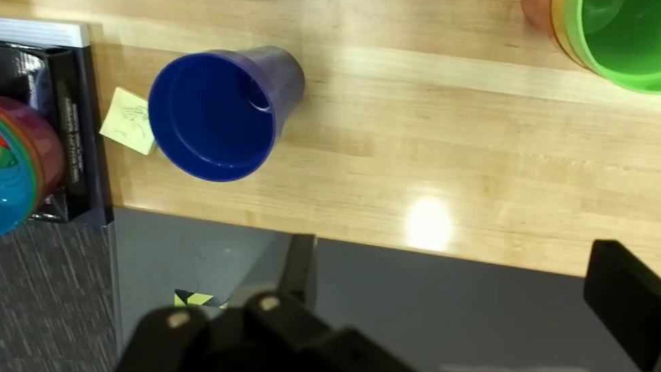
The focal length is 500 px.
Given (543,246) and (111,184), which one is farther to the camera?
(111,184)

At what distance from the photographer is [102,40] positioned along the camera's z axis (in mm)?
493

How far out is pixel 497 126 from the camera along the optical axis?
458 millimetres

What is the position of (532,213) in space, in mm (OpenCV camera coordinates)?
(203, 27, 483)

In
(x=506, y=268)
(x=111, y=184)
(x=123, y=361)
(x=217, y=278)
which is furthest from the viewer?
(x=217, y=278)

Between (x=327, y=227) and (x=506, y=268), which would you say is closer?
(x=327, y=227)

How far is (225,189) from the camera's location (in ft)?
1.75

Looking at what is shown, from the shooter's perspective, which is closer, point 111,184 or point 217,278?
point 111,184

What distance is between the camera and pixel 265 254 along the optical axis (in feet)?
5.57

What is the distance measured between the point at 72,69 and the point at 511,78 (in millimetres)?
403

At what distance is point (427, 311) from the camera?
5.495 ft

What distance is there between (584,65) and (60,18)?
1.519 ft

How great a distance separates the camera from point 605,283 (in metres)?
0.14

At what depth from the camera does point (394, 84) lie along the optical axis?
46.1 centimetres

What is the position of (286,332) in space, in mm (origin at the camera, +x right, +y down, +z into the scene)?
(-9, 31, 104)

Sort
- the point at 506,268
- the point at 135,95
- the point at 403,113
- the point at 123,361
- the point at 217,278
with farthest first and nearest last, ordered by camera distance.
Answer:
the point at 217,278 > the point at 506,268 > the point at 135,95 > the point at 403,113 > the point at 123,361

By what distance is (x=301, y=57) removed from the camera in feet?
1.53

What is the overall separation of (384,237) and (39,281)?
1819 millimetres

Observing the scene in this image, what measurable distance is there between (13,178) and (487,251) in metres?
0.46

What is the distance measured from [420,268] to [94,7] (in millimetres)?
1325

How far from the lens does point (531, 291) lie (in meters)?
1.58

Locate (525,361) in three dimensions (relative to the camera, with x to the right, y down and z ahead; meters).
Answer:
(0.683, 0.614, 1.674)

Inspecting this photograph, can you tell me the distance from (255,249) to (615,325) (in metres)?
1.61
